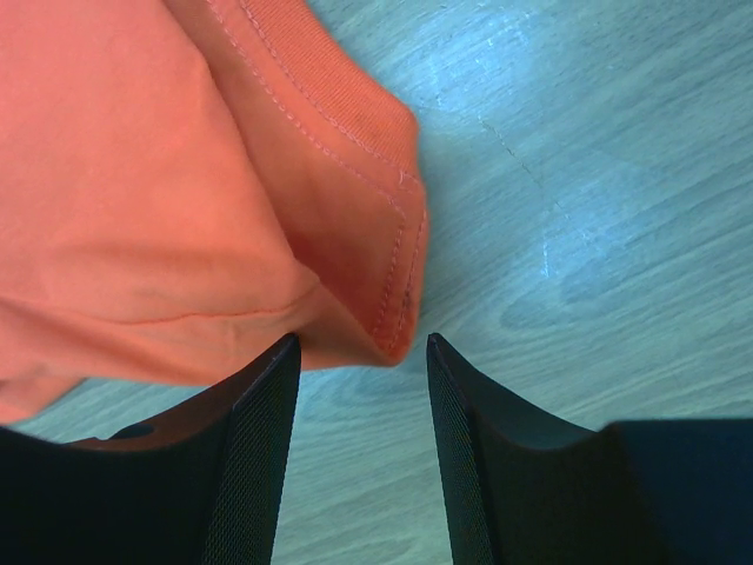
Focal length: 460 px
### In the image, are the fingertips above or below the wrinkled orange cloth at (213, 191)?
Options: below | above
below

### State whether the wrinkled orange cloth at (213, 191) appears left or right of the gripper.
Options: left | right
left

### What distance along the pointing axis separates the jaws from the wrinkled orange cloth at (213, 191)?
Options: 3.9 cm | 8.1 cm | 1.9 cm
3.9 cm

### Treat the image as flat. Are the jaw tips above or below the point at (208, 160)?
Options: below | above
below

